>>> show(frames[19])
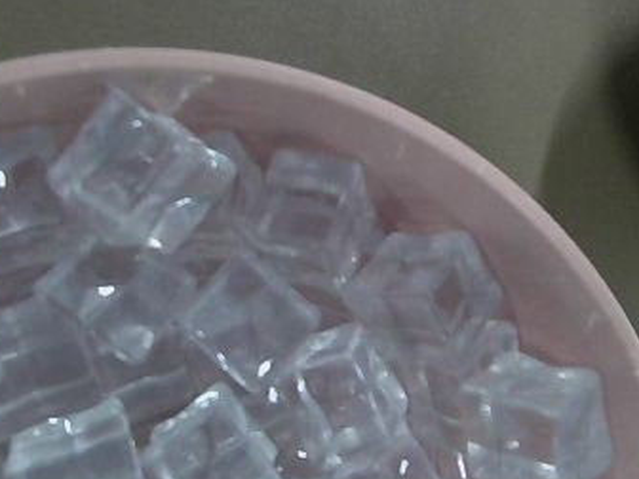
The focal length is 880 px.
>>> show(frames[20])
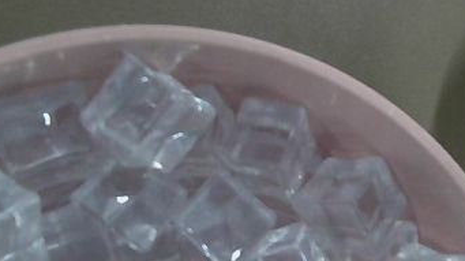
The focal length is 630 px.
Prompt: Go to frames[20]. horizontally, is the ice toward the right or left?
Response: left

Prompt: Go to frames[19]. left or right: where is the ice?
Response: left

